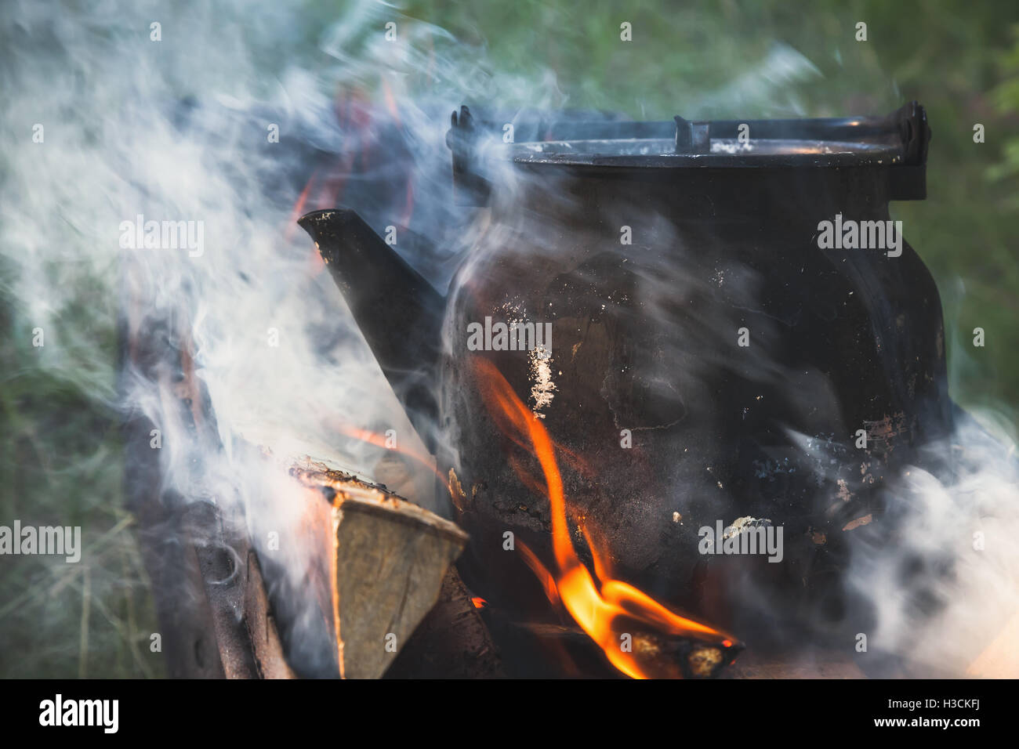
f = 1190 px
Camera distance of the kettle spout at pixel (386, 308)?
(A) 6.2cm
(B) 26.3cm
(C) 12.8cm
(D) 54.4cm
D

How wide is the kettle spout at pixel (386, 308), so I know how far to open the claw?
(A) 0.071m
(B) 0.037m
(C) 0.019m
B

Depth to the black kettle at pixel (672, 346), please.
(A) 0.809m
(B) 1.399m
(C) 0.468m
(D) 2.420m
C

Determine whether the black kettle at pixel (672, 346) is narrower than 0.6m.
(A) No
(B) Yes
B

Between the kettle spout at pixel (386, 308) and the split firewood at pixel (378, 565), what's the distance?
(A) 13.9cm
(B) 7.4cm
A

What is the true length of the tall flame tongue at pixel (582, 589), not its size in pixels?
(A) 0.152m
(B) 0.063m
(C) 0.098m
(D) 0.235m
A

